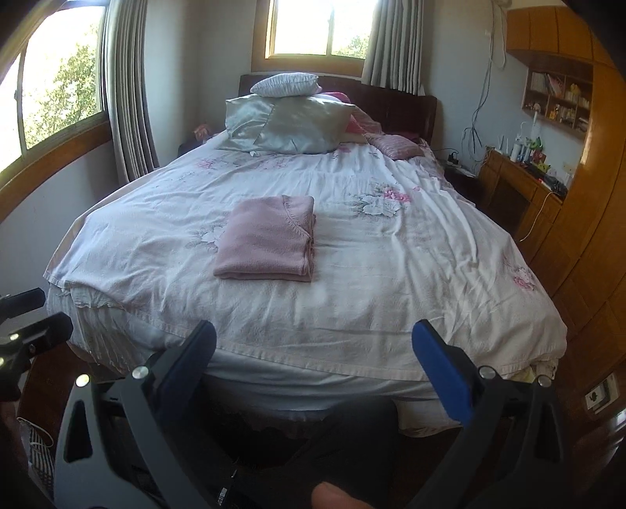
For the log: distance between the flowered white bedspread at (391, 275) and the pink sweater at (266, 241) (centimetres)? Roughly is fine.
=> About 29 cm.
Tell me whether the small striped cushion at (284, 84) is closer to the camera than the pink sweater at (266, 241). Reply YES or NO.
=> NO.
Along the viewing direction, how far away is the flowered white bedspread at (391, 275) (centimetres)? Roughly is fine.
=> About 52 cm.
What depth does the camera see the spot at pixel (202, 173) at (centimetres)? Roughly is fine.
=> About 87 cm.
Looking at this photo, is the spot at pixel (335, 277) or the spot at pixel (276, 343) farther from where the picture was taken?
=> The spot at pixel (335, 277).
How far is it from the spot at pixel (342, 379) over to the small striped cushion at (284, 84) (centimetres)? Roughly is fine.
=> About 134 cm.
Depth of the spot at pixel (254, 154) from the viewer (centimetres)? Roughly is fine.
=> About 111 cm.
